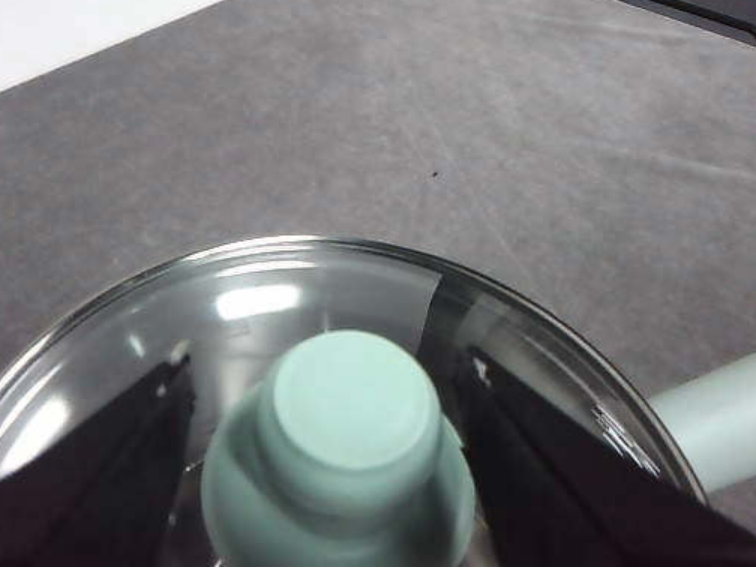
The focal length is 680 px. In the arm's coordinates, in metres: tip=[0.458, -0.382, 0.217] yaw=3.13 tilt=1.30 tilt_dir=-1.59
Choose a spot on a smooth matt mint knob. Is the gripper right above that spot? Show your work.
Smooth matt mint knob: pixel (344, 446)
Where the gripper would land: (331, 371)
Offset right in the picture ≈ 0.002 m
Offset up in the picture ≈ -0.021 m
Picture right, in the arm's axes = (cos(yaw), sin(yaw)) = (cos(3.13), sin(3.13)) = (-1.000, 0.012)
Picture up, in the arm's axes = (-sin(yaw), cos(yaw)) = (-0.012, -1.000)
Move = offset right × picture right + offset up × picture up = 0.002 × (-1.000, 0.012) + (-0.021) × (-0.012, -1.000) = (-0.002, 0.021) m
New position = tip + move = (0.458, -0.382) + (-0.002, 0.021) = (0.456, -0.361) m
Distance to move = √((-0.002)² + 0.021²) = 0.021 m
Lined up (within 0.02 m)? 0.021 ≥ 0.02, so no
